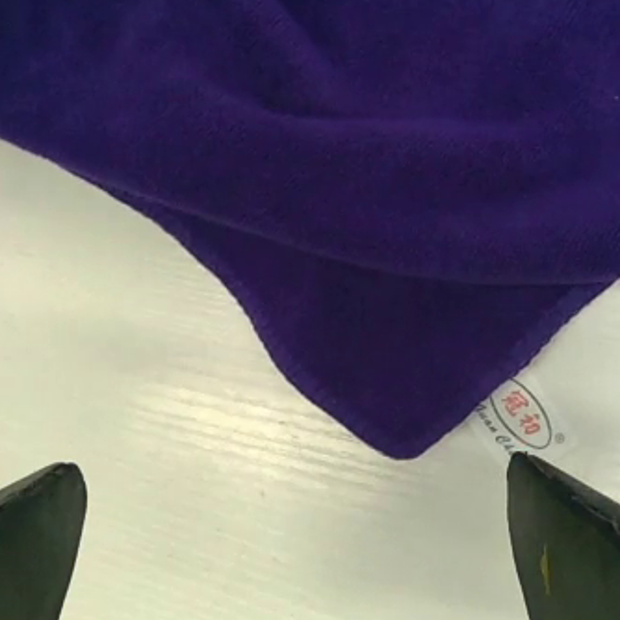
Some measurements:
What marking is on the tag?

It has red characters inside a dark oval outline.

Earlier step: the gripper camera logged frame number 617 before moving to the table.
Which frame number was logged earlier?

Frame 617

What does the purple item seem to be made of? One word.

Fabric

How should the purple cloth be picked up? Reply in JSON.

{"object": "purple cloth", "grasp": "pinch a corner or edge", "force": "gentle but firm", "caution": "avoid pulling on the tag"}

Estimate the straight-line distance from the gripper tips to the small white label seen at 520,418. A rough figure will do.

9cm

